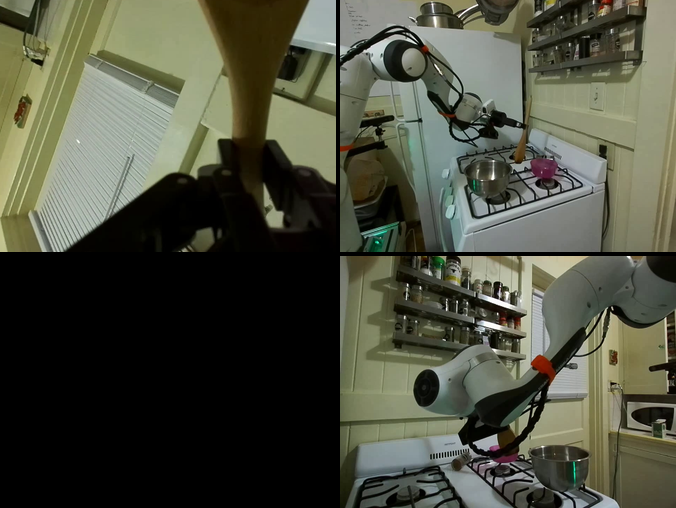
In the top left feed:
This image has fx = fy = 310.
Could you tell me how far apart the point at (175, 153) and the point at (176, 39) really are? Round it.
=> Approximately 44 cm
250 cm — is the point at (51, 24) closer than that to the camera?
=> Yes
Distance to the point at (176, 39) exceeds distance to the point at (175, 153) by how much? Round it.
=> Approximately 31 cm
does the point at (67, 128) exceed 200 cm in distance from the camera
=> No
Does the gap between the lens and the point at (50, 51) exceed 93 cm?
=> Yes
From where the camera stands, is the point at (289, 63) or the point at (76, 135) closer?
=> The point at (289, 63)
